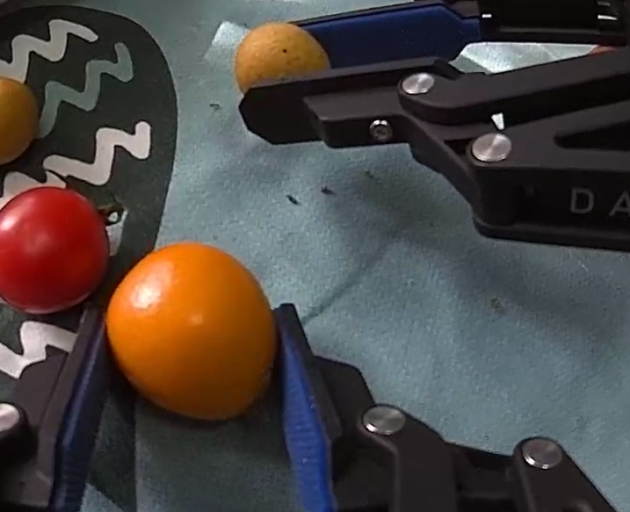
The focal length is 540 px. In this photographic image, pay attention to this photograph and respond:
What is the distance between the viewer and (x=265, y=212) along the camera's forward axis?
0.154m

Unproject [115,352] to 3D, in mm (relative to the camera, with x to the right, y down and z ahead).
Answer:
(-40, 21, 106)

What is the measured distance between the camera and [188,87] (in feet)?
0.556

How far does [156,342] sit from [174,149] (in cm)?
7.7

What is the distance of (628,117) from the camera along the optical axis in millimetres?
82

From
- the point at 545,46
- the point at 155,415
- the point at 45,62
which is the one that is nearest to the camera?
the point at 155,415

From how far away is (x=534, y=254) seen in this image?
0.167 metres

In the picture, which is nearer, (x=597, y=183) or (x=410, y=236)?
(x=597, y=183)

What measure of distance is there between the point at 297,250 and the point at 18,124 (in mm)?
87

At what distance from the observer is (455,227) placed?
0.166 meters

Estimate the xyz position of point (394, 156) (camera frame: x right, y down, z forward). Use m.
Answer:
(0.027, -0.032, 0.175)

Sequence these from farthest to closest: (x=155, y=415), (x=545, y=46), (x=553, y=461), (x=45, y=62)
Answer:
(x=545, y=46), (x=45, y=62), (x=155, y=415), (x=553, y=461)

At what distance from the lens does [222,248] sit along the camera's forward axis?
14.6cm

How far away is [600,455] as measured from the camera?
5.38 inches

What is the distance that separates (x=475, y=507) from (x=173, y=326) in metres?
0.064

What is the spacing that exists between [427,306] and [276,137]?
0.063 m

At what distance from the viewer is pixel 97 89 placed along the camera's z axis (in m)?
0.161

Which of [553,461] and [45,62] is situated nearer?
[553,461]

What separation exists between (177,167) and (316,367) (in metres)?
0.082

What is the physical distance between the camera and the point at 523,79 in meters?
0.096

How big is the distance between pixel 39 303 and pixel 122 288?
0.023m

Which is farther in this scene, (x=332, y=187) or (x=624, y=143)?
(x=332, y=187)

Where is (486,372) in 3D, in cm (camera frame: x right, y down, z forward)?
(4.9, 3.3, 14.3)
